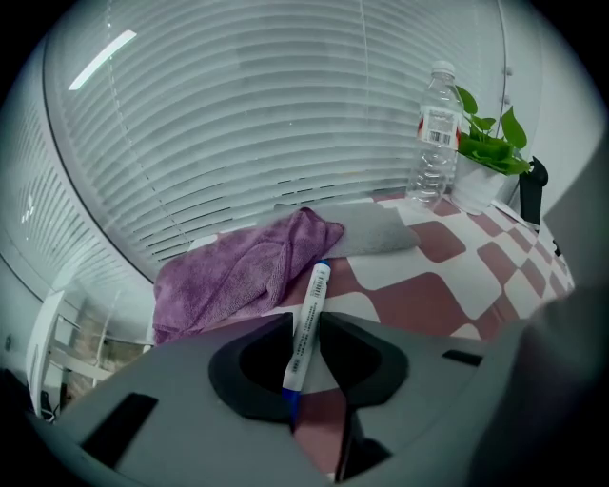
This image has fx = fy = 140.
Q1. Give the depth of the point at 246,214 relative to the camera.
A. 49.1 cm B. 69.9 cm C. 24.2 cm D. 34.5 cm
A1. C

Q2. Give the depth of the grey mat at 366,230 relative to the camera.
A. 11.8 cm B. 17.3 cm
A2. B

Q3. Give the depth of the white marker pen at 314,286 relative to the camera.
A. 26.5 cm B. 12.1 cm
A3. B

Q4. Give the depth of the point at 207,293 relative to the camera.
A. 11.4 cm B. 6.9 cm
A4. A

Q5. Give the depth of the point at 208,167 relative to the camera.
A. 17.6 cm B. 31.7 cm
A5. A

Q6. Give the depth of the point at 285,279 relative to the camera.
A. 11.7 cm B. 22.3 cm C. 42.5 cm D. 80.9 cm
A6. A

